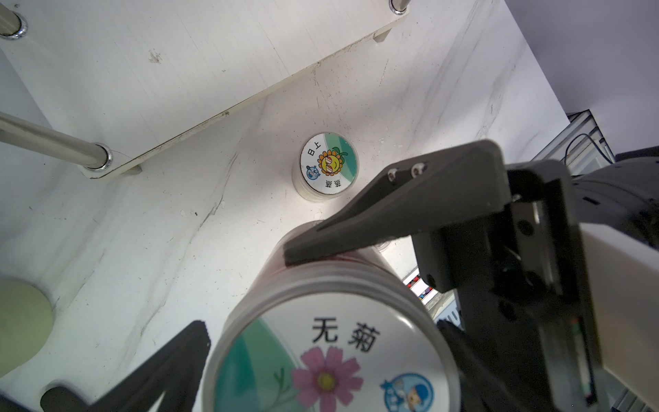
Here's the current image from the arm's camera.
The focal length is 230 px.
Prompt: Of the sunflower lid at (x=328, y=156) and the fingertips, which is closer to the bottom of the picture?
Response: the fingertips

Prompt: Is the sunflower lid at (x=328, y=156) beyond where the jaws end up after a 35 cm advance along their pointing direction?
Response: no

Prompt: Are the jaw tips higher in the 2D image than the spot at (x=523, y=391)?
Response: yes

